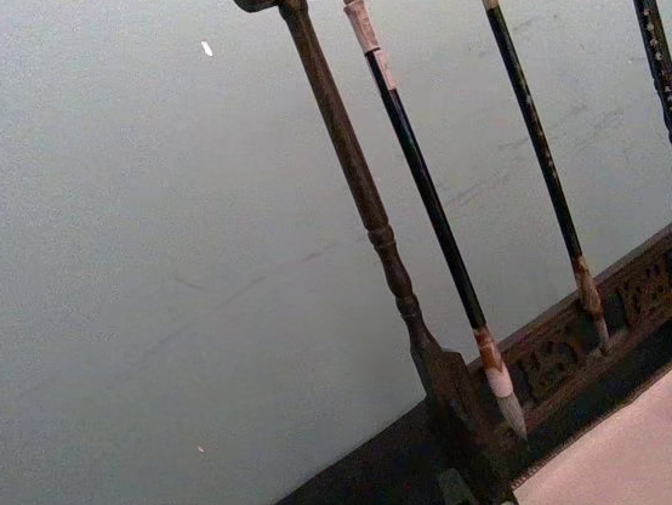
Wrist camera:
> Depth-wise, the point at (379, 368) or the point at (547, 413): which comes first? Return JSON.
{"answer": "point at (547, 413)"}
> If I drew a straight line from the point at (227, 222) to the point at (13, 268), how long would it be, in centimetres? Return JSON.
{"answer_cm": 14.3}
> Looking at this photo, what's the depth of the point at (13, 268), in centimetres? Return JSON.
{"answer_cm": 32.6}
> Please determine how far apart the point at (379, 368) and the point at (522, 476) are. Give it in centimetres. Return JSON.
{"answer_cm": 18.5}
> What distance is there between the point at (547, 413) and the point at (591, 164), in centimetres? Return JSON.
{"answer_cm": 30.7}
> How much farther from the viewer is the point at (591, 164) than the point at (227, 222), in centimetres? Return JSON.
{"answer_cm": 9.9}
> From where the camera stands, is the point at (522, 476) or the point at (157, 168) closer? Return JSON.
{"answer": "point at (522, 476)"}
